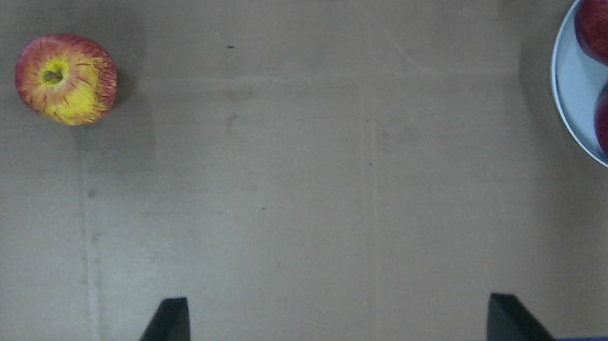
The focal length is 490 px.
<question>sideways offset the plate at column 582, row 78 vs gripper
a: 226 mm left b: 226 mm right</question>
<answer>b</answer>
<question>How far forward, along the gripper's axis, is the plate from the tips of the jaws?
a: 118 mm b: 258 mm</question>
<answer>b</answer>
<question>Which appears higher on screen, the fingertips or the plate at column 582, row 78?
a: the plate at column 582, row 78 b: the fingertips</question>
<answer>a</answer>
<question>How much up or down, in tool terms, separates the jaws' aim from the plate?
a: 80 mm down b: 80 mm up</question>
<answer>b</answer>
